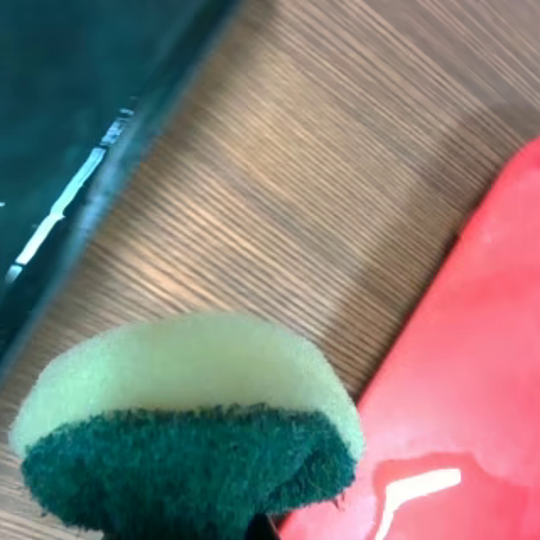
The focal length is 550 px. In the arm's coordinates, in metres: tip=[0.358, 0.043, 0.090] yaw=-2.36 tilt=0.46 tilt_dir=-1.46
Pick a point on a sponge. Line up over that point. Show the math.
Sponge: pixel (184, 431)
Spot straight below the gripper: (107, 375)
Offset right in the picture ≈ -0.008 m (measured parallel to the ground, though from here the point appears right of the landing spot)
Offset up in the picture ≈ 0.020 m (measured parallel to the ground, though from here the point appears below the landing spot)
Picture right, in the arm's axes = (cos(yaw), sin(yaw)) = (cos(-2.36), sin(-2.36)) = (-0.710, -0.704)
Picture up, in the arm's axes = (-sin(yaw), cos(yaw)) = (0.704, -0.710)
Move = offset right × picture right + offset up × picture up = -0.008 × (-0.710, -0.704) + 0.020 × (0.704, -0.710) = (0.020, -0.009) m
Target = tip + move = (0.358, 0.043) + (0.020, -0.009) = (0.378, 0.034) m
Length of the move = √(0.020² + (-0.009)²) = 0.022 m
Lined up before the move (within 0.02 m)? 0.022 ≥ 0.02, so no
